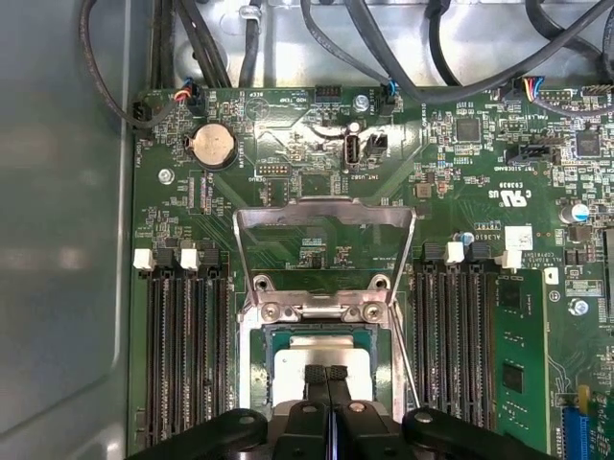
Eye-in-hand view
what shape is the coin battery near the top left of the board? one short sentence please it's round and flat, like a disc.
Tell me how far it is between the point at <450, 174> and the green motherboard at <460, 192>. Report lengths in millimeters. Approximately 10 mm.
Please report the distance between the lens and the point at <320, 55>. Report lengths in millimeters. Approximately 201 mm.
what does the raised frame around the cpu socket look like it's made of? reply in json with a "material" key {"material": "metal"}
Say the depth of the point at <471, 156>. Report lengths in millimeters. Approximately 183 mm.
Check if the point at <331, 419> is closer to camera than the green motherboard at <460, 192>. Yes.
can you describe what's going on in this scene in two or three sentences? a green circuit board sits inside a metal case, seen from above, with a cpu socket in the middle and long dark memory slots on both sides. the socket's metal frame is flipped open, and a black gripper reaches in from the bottom of the view. several dark cables run across the top.
